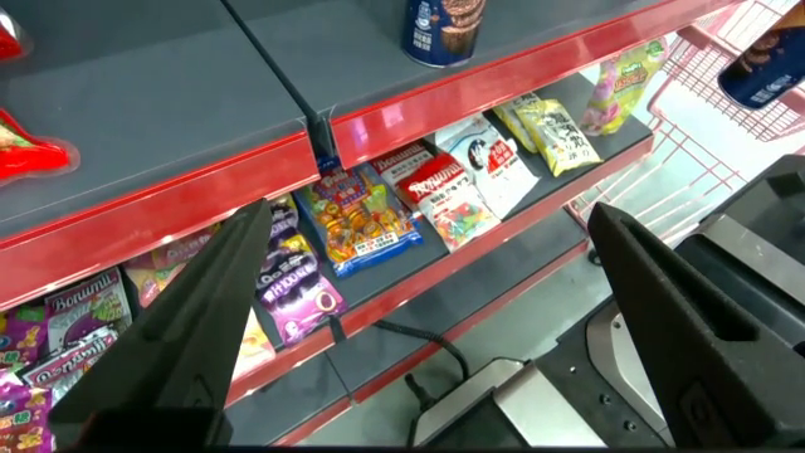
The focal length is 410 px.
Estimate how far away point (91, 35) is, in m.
0.334
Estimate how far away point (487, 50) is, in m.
0.367
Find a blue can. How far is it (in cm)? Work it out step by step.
Location: (443, 20)
Endpoints: (404, 33), (477, 33)
Size in pixels = 477 - 404 = 73 px
Physical size ~ 5.9 cm
Depth = focal length * physical size / size in pixels = 410 * 5.9 / 73 = 33.1 cm
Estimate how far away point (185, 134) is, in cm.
28.2
